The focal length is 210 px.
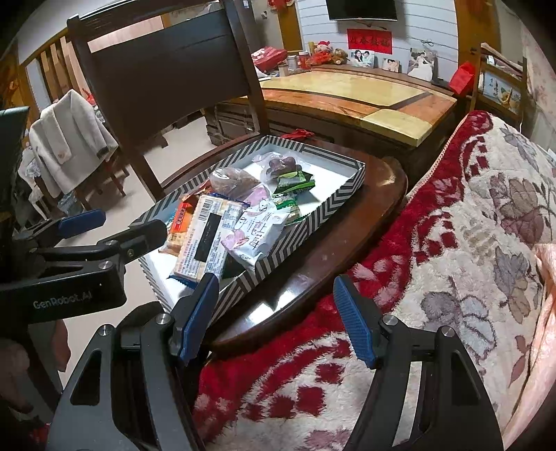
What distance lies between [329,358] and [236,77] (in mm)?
559

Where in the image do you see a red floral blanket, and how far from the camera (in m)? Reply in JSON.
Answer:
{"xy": [451, 225], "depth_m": 0.245}

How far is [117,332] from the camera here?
65 mm

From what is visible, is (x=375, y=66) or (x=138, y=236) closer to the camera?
(x=138, y=236)

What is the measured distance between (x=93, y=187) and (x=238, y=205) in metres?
2.186

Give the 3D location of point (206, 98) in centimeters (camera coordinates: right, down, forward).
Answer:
(-15.6, -29.3, 40.6)

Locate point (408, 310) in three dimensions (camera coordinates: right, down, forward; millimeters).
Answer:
(142, 89, 183)

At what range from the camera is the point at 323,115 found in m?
0.579

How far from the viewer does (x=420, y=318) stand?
17.3 cm

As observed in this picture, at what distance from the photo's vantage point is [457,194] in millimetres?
296

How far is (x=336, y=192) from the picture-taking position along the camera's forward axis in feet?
0.866

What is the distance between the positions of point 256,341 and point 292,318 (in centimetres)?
4.8

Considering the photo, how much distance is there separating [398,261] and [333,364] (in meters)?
0.150

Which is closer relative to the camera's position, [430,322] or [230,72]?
[430,322]

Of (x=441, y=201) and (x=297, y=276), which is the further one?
(x=441, y=201)

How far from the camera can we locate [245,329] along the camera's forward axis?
0.203 meters

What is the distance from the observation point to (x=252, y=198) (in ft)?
0.907

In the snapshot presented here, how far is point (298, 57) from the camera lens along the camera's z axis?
1.212 metres
